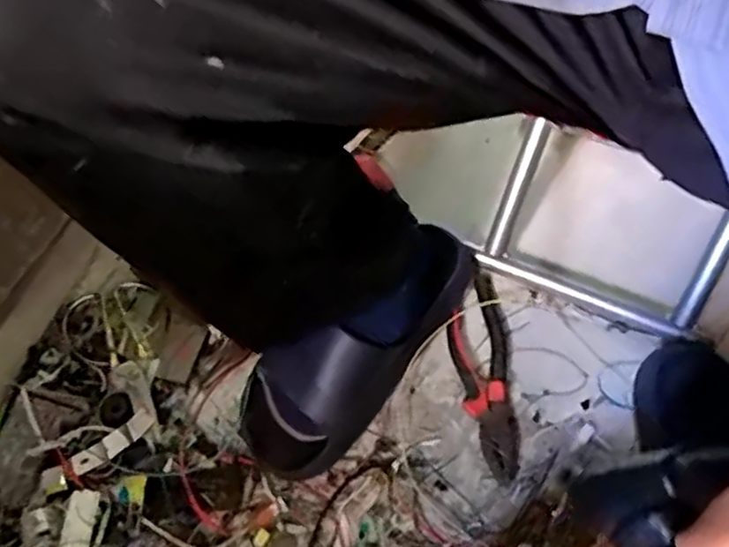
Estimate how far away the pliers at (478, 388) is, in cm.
63.8
